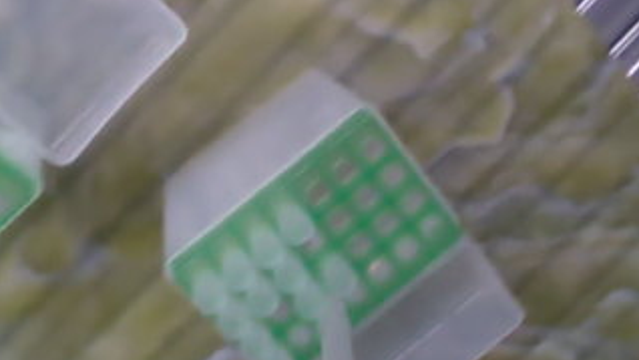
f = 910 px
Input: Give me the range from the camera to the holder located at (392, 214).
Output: 44.5 centimeters.
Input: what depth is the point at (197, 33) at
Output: 53.1 centimeters.
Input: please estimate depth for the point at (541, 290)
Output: 63.7 centimeters.
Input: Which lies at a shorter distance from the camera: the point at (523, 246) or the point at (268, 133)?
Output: The point at (268, 133).
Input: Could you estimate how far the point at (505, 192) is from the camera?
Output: 60.7 centimeters.
